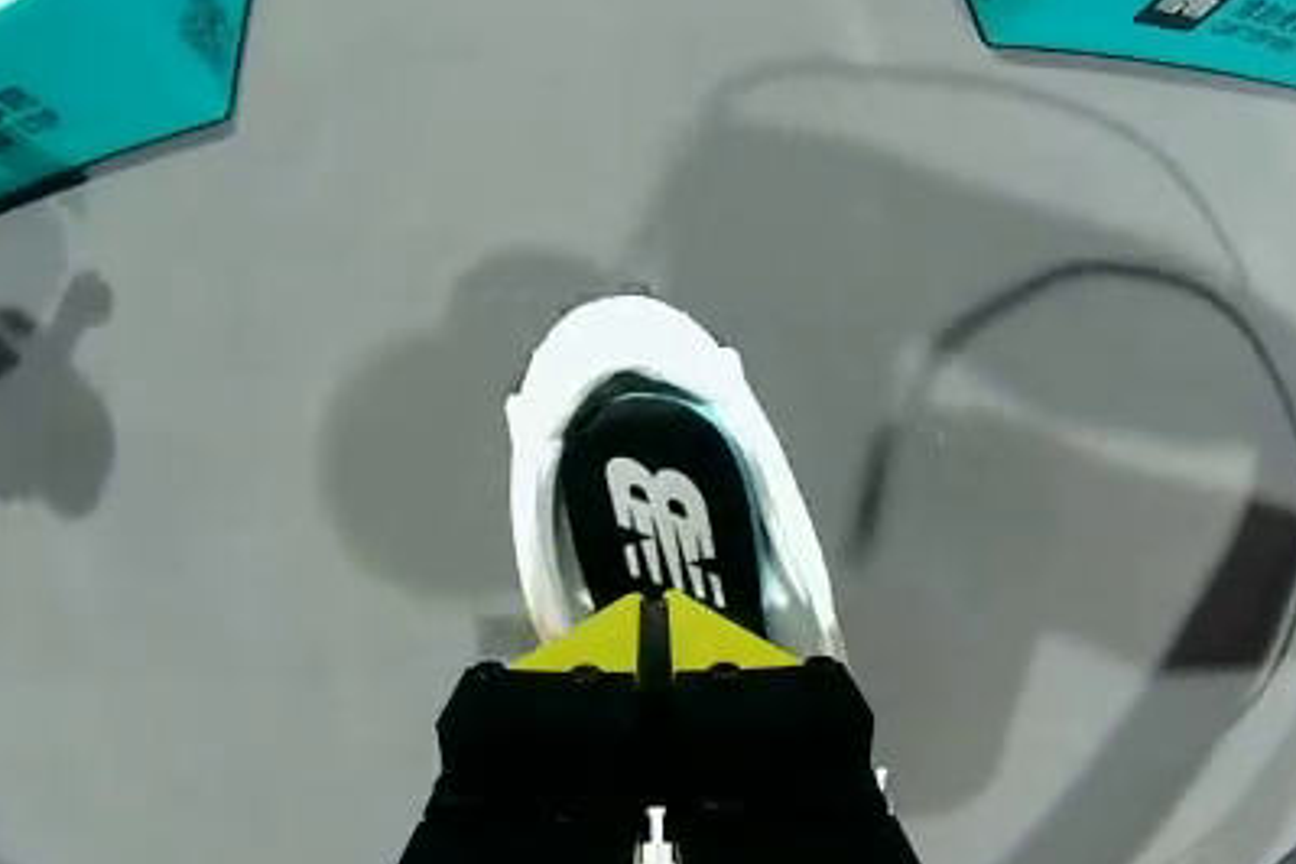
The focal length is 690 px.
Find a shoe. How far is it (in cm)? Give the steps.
Pixel: (651, 475)
Edges: (510, 483), (789, 473)
Span in the image = √((789 − 510)² + (483 − 473)²) = 279 px
Real span ≈ 7.8 cm
Depth = focal length × real span ÷ span in the image = 690 × 7.8 ÷ 279 = 19.3 cm
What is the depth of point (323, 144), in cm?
29.1
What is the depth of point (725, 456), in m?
0.189
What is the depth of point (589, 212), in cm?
28.9
